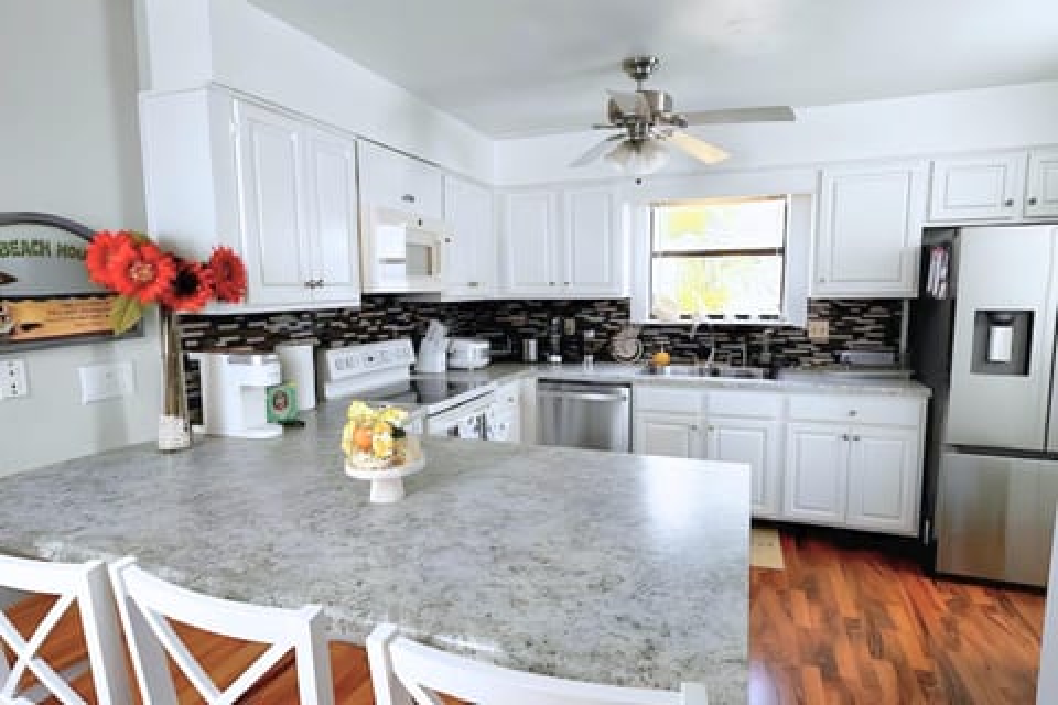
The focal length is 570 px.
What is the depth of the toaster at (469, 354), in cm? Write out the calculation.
Edge pixels: (447, 354), (490, 354)
Actual size ≈ 26.7 cm
Apparent size = 490 - 447 = 43 px
Depth = focal length · actual size / apparent size = 570 · 26.7 / 43 = 353.9 cm
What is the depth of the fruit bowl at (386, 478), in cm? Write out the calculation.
Edge pixels: (346, 474), (421, 441)
Actual size ≈ 19.1 cm
Apparent size = √((421 - 346)² + (474 - 441)²) = 82 px
Depth = focal length · actual size / apparent size = 570 · 19.1 / 82 = 132.8 cm
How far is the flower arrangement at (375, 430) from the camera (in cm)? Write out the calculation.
Edge pixels: (366, 401), (366, 469)
Actual size ≈ 15.2 cm
Apparent size = 469 - 401 = 68 px
Depth = focal length · actual size / apparent size = 570 · 15.2 / 68 = 127.4 cm
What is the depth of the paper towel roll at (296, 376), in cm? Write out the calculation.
Edge pixels: (293, 341), (303, 411)
Actual size ≈ 28.8 cm
Apparent size = √((303 - 293)² + (411 - 341)²) = 71 px
Depth = focal length · actual size / apparent size = 570 · 28.8 / 71 = 231.2 cm
